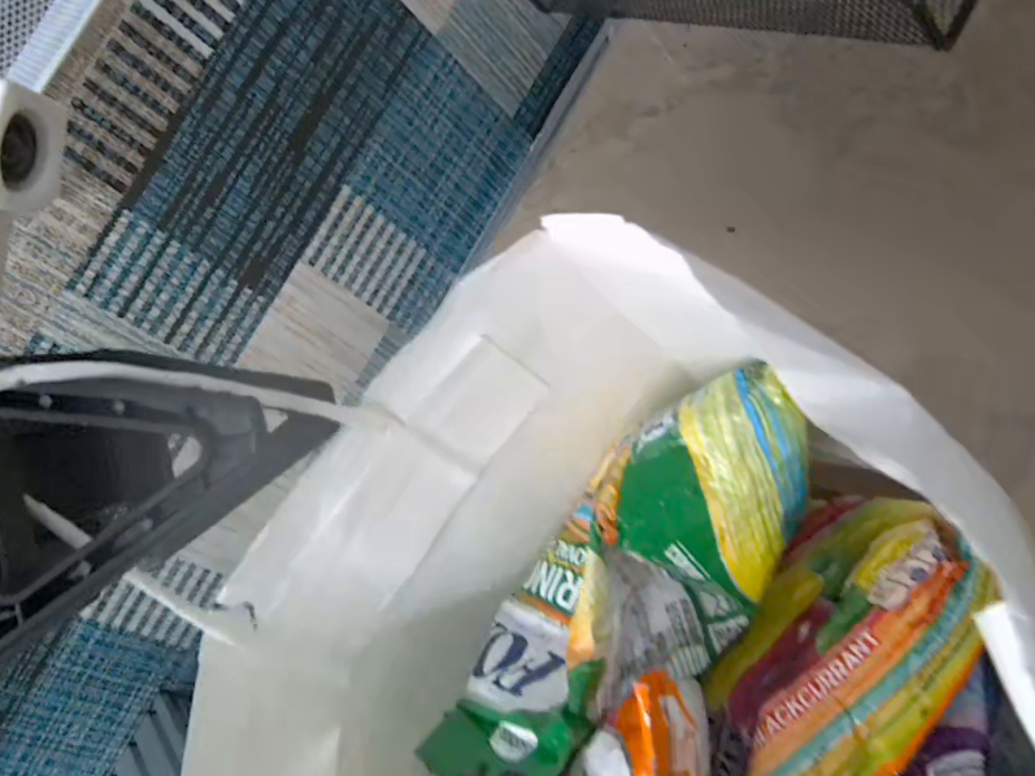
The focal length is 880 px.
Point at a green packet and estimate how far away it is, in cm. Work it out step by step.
Position in the image: (639, 594)
Endpoints: (555, 536), (716, 655)
Apparent span = sqrt((716 - 555)^2 + (655 - 536)^2) = 200 px
Physical span: about 5.7 cm
Distance = focal length * physical span / apparent span = 880 * 5.7 / 200 = 25.1 cm
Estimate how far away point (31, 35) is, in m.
0.52
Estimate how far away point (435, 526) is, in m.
0.27
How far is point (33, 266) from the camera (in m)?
0.62
